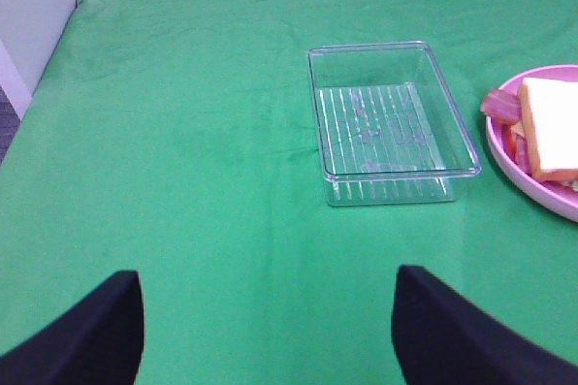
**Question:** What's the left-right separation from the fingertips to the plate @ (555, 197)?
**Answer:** right by 24.7 centimetres

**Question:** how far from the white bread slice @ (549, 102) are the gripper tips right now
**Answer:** 43.0 centimetres

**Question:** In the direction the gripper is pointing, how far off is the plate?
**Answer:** 26.8 centimetres

